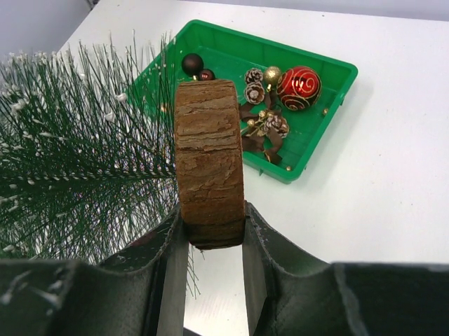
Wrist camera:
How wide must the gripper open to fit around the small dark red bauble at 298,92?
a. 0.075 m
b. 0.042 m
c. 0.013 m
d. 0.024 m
a. 0.075 m
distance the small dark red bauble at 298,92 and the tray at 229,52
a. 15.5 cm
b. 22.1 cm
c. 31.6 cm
b. 22.1 cm
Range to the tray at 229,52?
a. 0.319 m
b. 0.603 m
b. 0.603 m
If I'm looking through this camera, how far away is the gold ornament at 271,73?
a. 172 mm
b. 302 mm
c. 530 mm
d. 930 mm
c. 530 mm
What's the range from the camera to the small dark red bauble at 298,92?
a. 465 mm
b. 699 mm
a. 465 mm
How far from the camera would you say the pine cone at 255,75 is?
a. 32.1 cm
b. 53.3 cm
b. 53.3 cm
